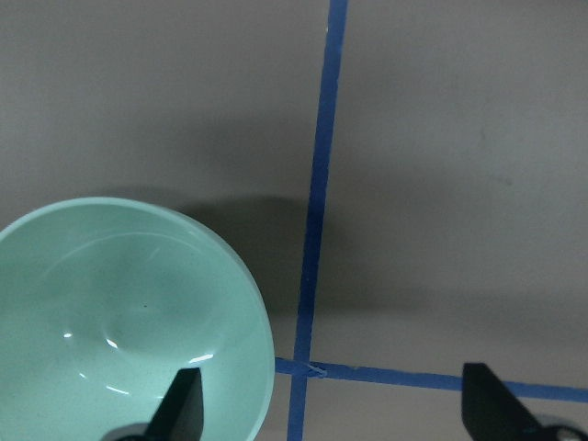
**Question:** If you measured straight from pixel (283, 245) to pixel (525, 241) with a ruler, what would you get (m)?
**Answer:** Roughly 0.141 m.

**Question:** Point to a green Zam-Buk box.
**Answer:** Not in this picture.

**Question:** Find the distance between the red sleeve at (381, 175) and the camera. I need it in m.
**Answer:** No red sleeve in this image.

**Question:** What's the camera depth reading for the desk at (441, 184) (m)?
**Answer:** Roughly 0.243 m.

